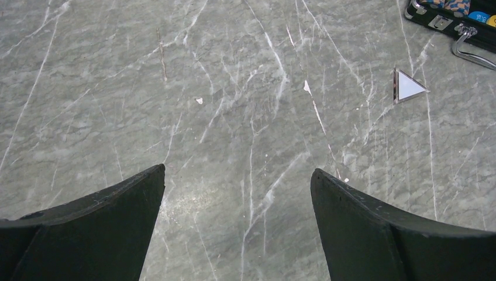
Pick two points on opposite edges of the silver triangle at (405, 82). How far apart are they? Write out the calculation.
Actual size ≈ 4.9 cm
Edges: (402, 71), (411, 97)
Size in the image = √((411 - 402)² + (97 - 71)²) = 28 px
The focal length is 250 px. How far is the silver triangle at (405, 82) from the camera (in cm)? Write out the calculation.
Distance = focal length × actual size / size in the image = 250 × 4.9 / 28 = 43.8 cm
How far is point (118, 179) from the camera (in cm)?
36.3
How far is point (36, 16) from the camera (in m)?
0.424
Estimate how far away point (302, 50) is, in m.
0.441
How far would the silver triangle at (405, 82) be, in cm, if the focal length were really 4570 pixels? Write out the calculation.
Distance = focal length × actual size / size in the image = 4570 × 4.9 / 28 = 799.8 cm
